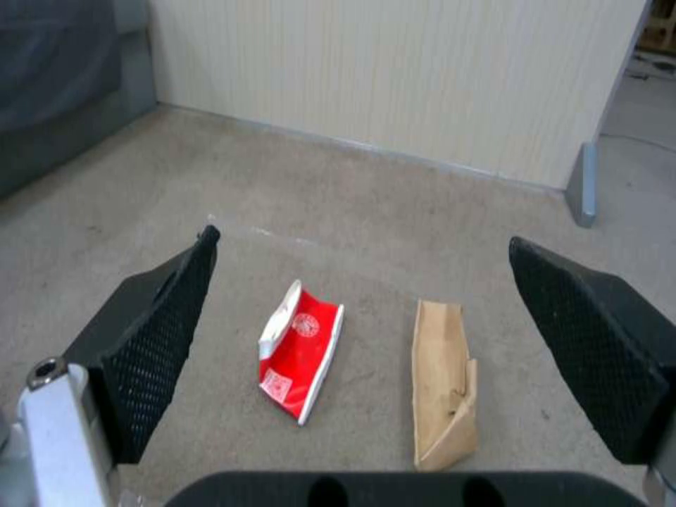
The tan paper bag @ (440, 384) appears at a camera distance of 43.9 centimeters.
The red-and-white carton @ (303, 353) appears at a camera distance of 47.9 centimeters.
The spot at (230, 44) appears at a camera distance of 96.5 centimeters.
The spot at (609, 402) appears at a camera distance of 7.9 centimeters.
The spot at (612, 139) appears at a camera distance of 132.2 centimeters.
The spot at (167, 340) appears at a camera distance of 9.0 centimeters.
